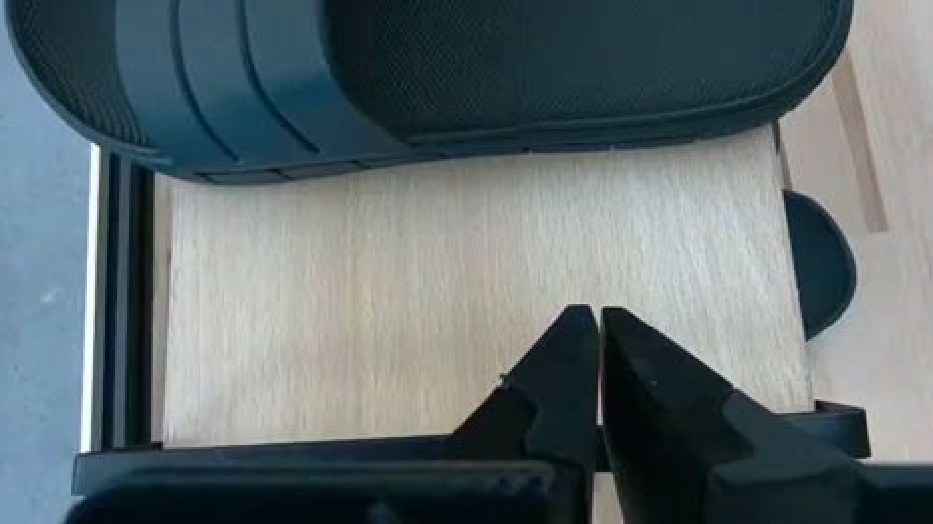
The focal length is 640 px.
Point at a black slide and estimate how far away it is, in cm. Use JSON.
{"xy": [296, 16], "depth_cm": 15.5}
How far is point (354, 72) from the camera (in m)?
0.185
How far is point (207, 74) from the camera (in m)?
0.163
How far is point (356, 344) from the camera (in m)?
0.202
